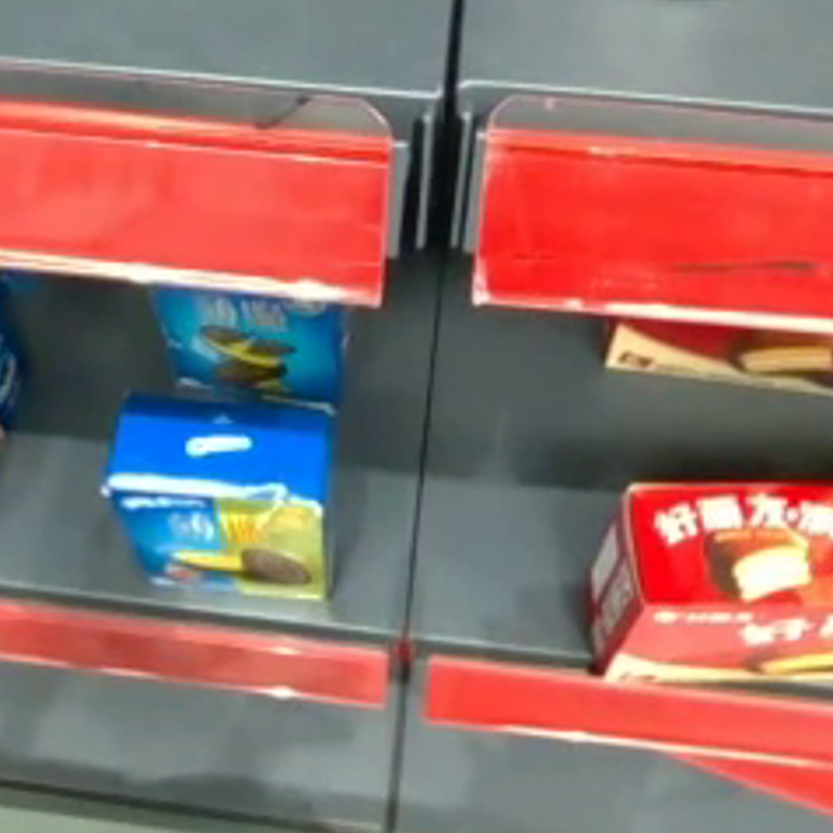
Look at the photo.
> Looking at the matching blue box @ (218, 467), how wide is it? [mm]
approx. 98 millimetres
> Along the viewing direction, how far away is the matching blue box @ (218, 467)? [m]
approx. 0.514 metres
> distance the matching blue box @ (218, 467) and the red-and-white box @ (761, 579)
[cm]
approx. 24.6 centimetres
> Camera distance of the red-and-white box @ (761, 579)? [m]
approx. 0.507 metres
